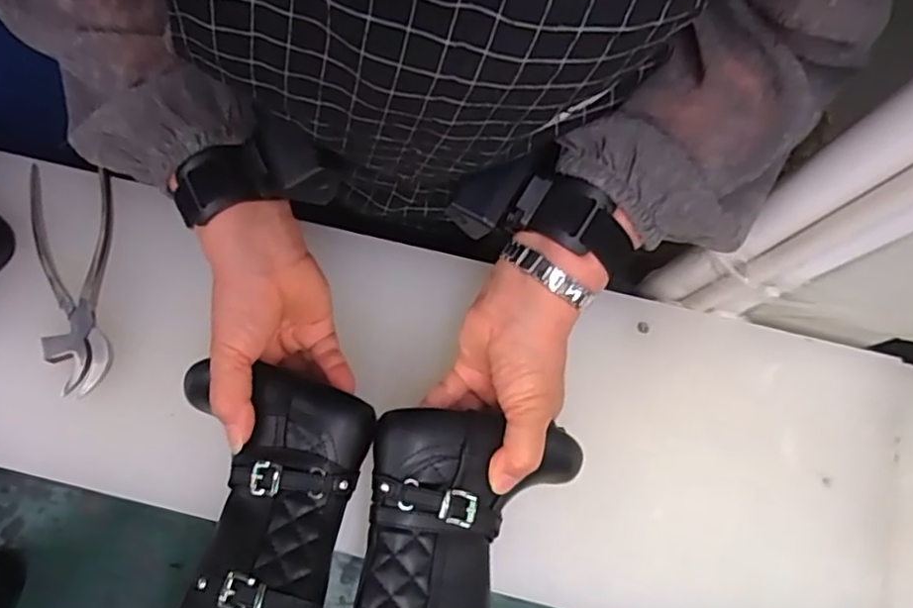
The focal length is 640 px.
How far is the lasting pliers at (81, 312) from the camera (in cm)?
49.7
